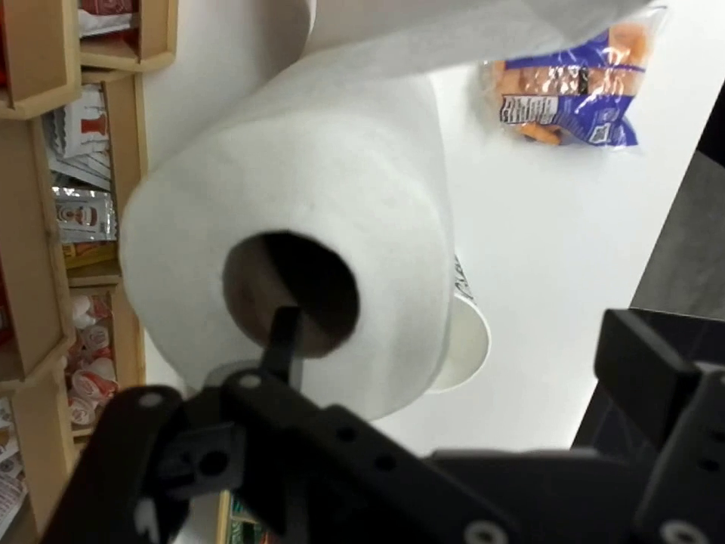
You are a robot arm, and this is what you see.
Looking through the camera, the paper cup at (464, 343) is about 0.396 metres away.
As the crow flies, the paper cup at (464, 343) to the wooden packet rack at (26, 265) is 0.284 metres.
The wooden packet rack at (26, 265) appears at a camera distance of 0.315 metres.
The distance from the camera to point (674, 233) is 1.326 metres.
